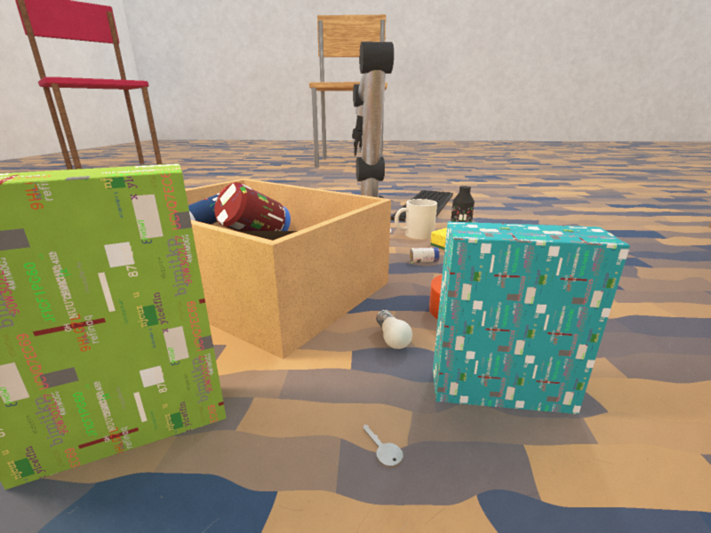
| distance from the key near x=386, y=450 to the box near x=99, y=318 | 298 millimetres |
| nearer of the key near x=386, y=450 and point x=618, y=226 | the key near x=386, y=450 |
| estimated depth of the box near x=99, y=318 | 326 millimetres |
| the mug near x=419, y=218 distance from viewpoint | 982 millimetres |
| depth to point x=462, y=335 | 406 millimetres |
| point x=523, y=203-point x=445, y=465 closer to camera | point x=445, y=465 |
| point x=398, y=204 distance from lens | 1363 millimetres |
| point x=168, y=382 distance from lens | 376 millimetres |
